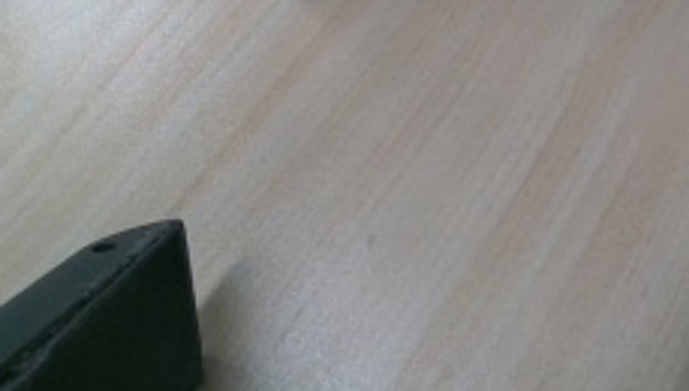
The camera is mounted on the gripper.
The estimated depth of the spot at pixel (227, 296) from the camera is one hundred six millimetres.
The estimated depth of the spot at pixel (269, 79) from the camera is one hundred twenty-four millimetres.
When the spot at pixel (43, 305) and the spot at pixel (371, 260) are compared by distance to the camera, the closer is the spot at pixel (43, 305).
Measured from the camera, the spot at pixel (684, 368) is eighty-nine millimetres away.
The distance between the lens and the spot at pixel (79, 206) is one hundred seventeen millimetres.
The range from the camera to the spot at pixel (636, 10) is one hundred twenty-one millimetres.
